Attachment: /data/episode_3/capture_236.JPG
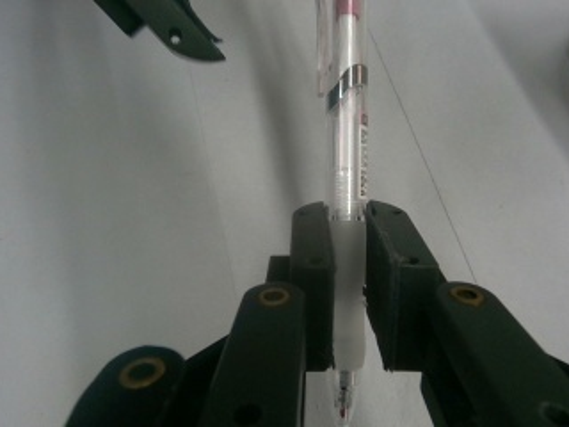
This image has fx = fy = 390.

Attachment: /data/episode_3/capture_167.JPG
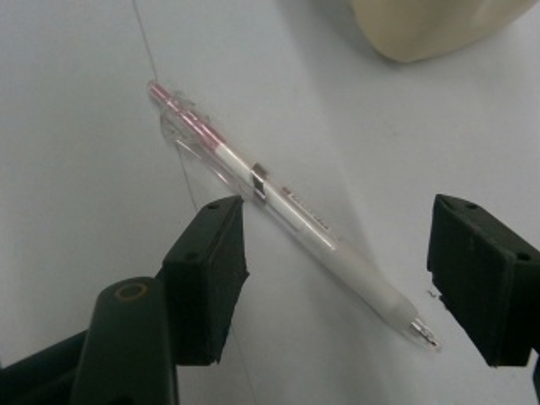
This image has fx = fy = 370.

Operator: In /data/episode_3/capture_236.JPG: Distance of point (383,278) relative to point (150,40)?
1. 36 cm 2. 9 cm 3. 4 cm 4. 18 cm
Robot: 4.
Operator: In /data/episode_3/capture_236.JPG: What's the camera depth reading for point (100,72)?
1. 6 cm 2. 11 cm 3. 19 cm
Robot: 3.
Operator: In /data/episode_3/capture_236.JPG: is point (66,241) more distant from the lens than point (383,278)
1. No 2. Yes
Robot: 2.
